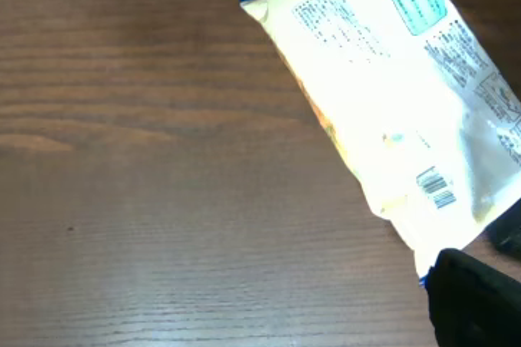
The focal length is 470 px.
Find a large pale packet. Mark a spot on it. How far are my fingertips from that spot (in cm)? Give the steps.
Where the fingertips would meet: pixel (197, 275), depth ≈ 9.5 cm
Large pale packet: pixel (445, 148), depth ≈ 29.6 cm
Ahead = object depth − fingertip depth = 29.6 − 9.5 = 20.1 cm
Right of the fingertips ≈ 15.6 cm
Down from the fingertips ≈ -1.0 cm
Distance = √(ahead² + right² + down²) = √(20.1² + 15.6² + (-1.0)²) = 25.5 cm
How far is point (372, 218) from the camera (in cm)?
31.8
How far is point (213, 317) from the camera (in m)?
0.31
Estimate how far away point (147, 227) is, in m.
0.32
